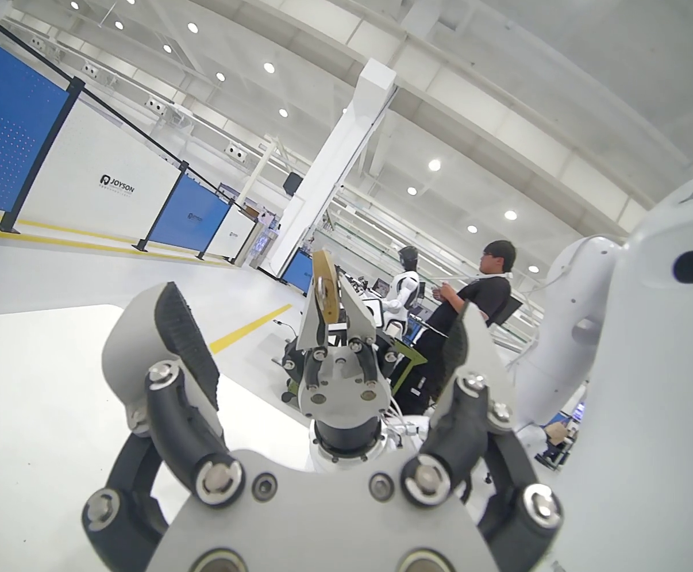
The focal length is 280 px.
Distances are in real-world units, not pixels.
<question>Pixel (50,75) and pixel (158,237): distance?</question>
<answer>about 2.00 metres</answer>
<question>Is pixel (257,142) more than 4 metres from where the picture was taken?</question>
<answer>yes</answer>
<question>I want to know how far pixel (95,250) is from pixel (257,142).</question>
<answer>about 4.87 metres</answer>
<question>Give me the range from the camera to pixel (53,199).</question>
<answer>about 1.85 metres</answer>
